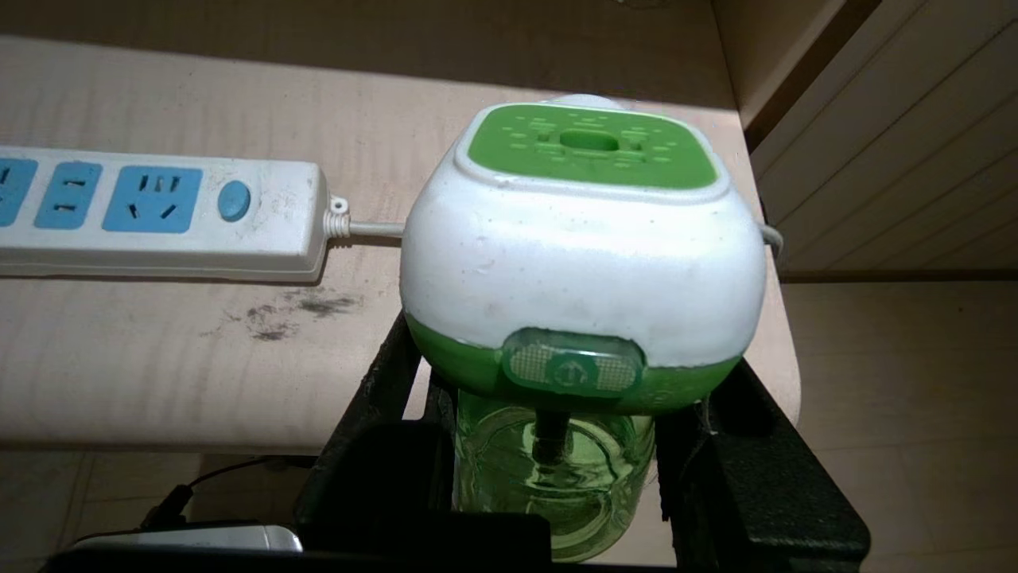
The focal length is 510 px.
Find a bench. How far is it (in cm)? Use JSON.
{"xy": [120, 374], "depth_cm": 21.9}
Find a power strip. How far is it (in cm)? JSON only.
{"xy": [160, 210], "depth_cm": 22.2}
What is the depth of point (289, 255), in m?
0.225
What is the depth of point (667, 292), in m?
0.073
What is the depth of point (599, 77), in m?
0.323
